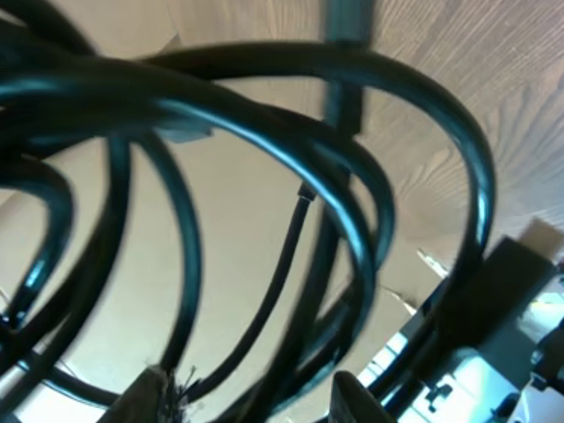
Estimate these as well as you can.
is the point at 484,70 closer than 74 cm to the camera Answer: Yes
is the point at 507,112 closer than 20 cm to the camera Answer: No
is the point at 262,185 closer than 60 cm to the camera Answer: No
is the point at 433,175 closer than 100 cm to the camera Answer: Yes
